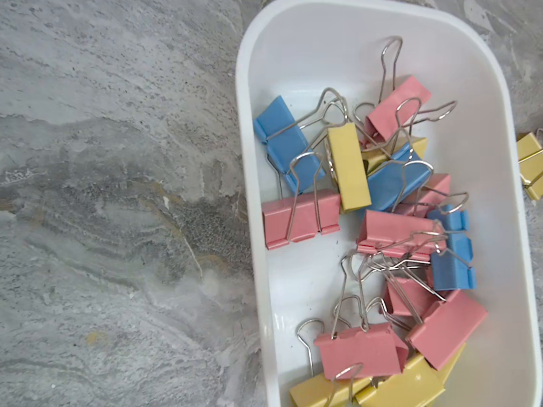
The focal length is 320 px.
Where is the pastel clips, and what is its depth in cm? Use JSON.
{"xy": [370, 235], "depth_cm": 19.1}
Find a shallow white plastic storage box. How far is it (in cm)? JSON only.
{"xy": [315, 42], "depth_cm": 17.7}
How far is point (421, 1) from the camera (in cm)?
25.5
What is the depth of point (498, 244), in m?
0.197
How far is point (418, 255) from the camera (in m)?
0.210
